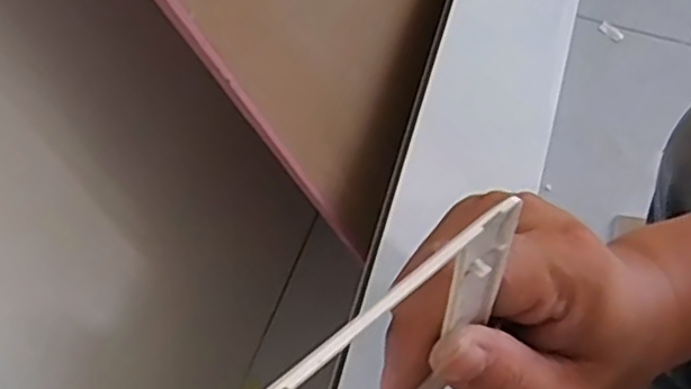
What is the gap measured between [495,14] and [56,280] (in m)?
0.640

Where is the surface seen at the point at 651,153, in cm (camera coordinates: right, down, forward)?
(37.7, -5.1, 84.6)

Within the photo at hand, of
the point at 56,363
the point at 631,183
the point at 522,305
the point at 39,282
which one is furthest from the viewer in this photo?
the point at 631,183

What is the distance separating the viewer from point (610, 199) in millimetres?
872

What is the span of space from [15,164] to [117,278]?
0.147 meters

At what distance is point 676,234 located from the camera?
292mm

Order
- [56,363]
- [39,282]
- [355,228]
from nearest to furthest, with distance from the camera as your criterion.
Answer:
[39,282]
[56,363]
[355,228]

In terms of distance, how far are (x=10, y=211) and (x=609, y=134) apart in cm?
67.9

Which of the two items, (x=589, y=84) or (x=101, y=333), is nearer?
(x=101, y=333)

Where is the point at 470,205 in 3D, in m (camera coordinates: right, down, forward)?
(0.048, 0.004, 0.268)

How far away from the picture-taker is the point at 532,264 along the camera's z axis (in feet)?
0.702

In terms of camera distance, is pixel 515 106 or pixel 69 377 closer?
pixel 69 377

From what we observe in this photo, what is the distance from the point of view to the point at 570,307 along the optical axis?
219 millimetres

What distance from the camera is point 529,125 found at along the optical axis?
919mm

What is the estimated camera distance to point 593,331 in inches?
8.86

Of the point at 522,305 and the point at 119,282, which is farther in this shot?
the point at 119,282

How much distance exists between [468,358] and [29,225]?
0.339 metres

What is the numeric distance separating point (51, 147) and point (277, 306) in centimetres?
48.4

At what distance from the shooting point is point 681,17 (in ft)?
2.968

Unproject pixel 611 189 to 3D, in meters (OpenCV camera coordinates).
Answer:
(0.335, -0.006, 0.871)

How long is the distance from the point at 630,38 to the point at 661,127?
0.481 ft

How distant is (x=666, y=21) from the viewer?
909 millimetres

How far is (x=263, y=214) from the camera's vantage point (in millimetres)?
863
